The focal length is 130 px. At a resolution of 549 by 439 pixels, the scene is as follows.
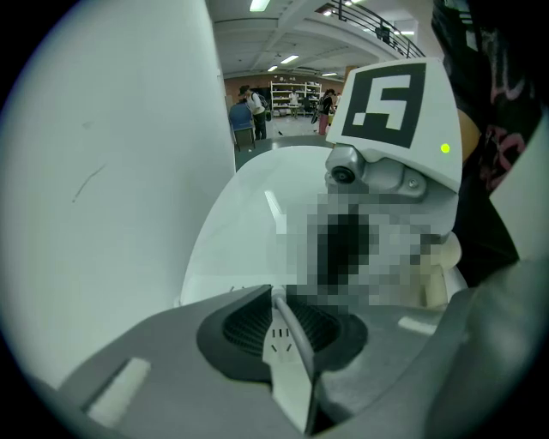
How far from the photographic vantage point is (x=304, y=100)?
10.863 feet

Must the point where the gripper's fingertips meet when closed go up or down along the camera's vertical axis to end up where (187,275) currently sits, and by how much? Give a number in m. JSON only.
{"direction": "down", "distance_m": 0.026}

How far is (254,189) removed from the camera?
26.8 cm

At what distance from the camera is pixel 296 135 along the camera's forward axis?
2.745m

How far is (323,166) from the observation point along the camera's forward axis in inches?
12.88

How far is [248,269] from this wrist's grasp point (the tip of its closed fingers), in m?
0.068

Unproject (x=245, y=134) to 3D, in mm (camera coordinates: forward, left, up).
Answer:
(2129, 566, 1596)

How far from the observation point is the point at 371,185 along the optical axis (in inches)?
2.81

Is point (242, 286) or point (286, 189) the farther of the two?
point (286, 189)

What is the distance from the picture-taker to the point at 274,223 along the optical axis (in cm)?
20.9

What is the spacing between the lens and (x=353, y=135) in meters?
0.068

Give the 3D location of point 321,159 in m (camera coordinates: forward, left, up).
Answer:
(0.358, -0.136, 0.183)

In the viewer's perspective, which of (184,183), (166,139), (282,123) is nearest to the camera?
(166,139)

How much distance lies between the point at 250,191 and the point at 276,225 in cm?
10.3

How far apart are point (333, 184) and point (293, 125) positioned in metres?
4.196

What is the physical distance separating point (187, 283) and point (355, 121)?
239 mm

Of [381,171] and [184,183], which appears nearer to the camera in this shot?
[381,171]

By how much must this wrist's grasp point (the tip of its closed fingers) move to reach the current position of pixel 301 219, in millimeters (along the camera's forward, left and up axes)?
(101, -34, 53)

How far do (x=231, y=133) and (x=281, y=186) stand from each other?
2356 millimetres

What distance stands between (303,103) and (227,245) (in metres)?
5.140

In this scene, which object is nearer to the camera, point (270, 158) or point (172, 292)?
point (172, 292)

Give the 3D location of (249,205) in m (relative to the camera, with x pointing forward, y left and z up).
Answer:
(0.237, 0.050, 0.026)

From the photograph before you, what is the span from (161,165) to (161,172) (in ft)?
0.050

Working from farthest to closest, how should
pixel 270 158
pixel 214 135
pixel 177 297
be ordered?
pixel 214 135
pixel 270 158
pixel 177 297

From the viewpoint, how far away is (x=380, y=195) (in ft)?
0.228

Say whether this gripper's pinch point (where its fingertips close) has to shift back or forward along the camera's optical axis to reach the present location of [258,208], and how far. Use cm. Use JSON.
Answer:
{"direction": "forward", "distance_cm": 12.1}

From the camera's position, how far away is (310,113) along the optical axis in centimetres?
362.7
